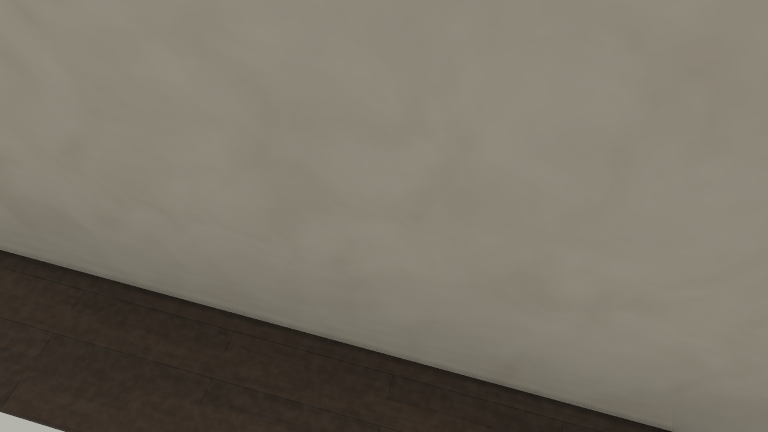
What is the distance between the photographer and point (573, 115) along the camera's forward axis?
1.173 meters

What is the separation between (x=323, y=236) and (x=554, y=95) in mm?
962

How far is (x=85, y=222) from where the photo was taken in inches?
86.10

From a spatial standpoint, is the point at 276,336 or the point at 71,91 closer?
the point at 71,91

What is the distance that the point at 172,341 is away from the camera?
7.957 ft

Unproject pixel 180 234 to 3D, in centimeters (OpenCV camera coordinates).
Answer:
(-82.5, 7.5, 206.1)

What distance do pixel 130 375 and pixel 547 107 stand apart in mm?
2144

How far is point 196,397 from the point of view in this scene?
7.462ft

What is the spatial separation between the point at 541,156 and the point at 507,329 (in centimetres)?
92.7

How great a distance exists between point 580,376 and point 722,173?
4.024 feet

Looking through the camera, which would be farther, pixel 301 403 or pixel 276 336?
pixel 276 336

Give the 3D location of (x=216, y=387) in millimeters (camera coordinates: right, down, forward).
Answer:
(-760, 779, 2308)

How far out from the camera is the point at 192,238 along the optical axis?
2061 mm

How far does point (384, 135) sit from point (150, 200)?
41.41 inches

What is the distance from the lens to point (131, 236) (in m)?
2.181

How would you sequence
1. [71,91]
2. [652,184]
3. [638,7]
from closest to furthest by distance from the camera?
[638,7] → [652,184] → [71,91]

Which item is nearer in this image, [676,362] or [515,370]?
[676,362]

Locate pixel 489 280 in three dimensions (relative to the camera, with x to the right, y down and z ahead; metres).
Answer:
(0.367, 0.224, 1.767)

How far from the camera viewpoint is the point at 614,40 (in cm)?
101.6

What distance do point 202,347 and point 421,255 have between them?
1.291 meters

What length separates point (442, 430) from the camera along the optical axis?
2.262m

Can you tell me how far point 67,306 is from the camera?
249.7 cm

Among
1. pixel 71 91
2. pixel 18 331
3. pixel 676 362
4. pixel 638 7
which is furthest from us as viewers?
pixel 18 331
